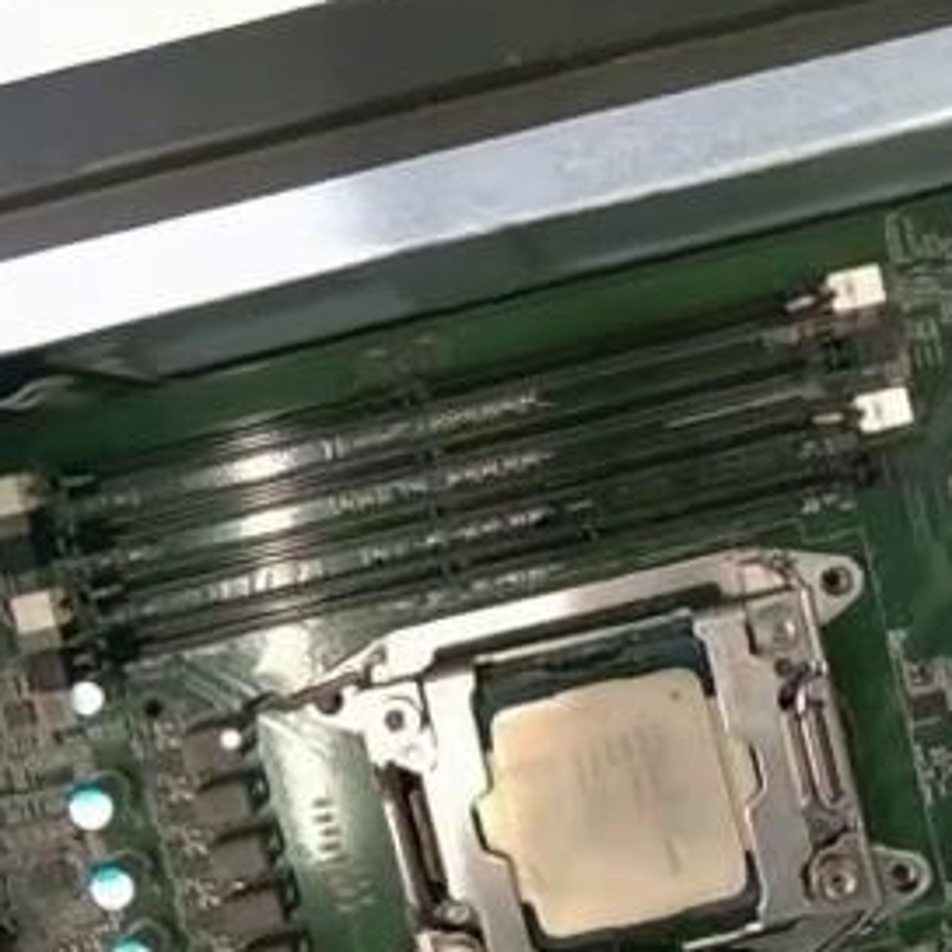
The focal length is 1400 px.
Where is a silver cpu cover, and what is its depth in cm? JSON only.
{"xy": [610, 757], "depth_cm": 24.4}
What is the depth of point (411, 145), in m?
0.099
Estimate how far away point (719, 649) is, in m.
0.244
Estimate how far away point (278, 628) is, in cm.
25.0
